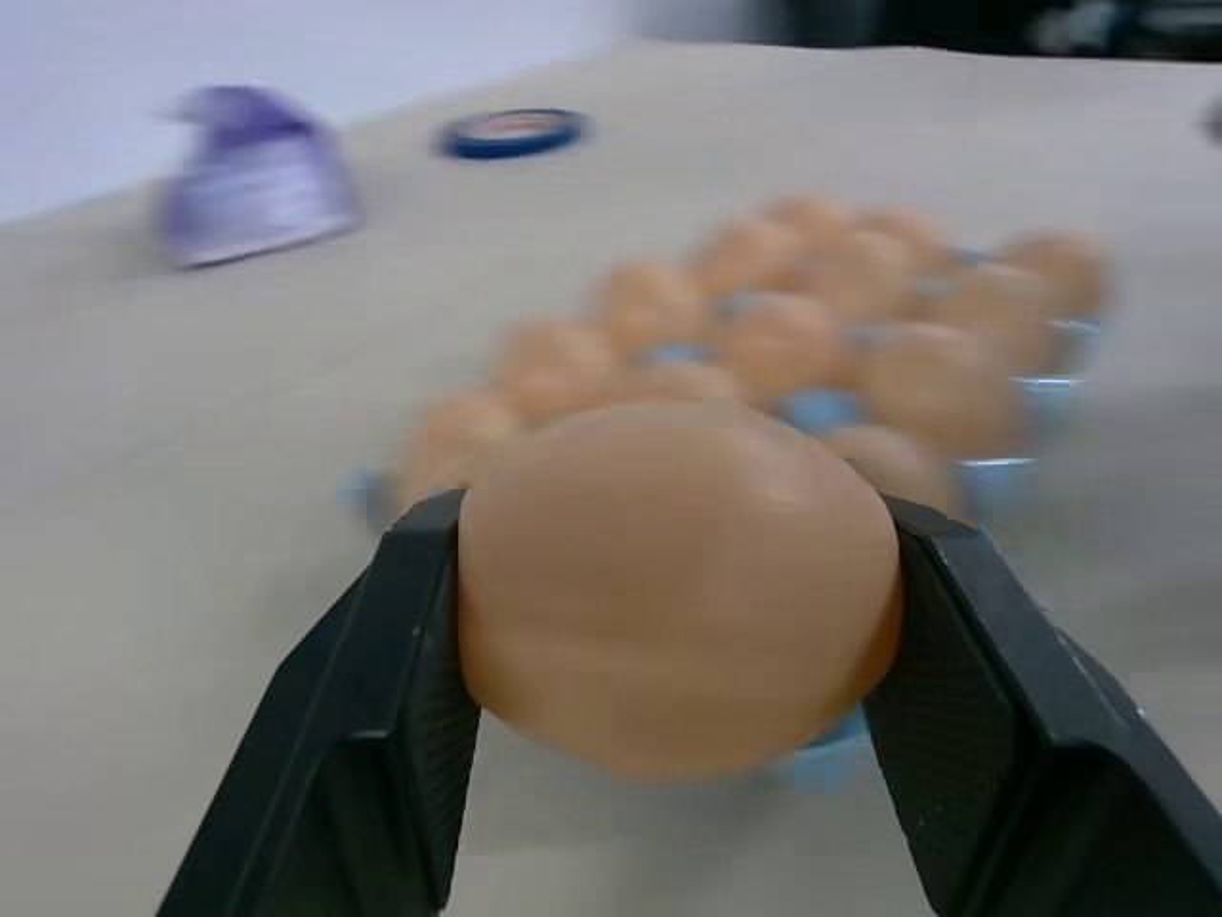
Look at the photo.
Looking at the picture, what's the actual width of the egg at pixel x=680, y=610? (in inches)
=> Approx. 1.8 in
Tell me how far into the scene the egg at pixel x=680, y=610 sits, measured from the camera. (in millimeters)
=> Approx. 72 mm
